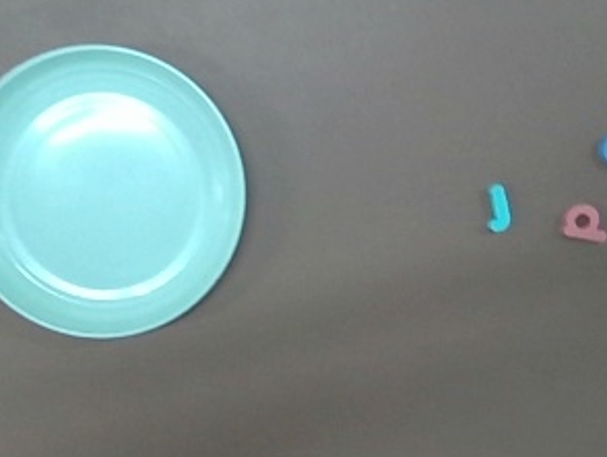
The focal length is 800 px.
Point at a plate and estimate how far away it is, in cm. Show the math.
Position in the image: (98, 195)
Opposite edges: (98, 46), (98, 338)
Size in pixels = 338 - 46 = 292 px
True size: about 19.7 cm
Distance from the camera = focal length * true size / size in pixels = 800 * 19.7 / 292 = 54.0 cm
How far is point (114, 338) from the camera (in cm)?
55.4
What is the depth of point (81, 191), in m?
0.56
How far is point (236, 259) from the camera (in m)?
0.57
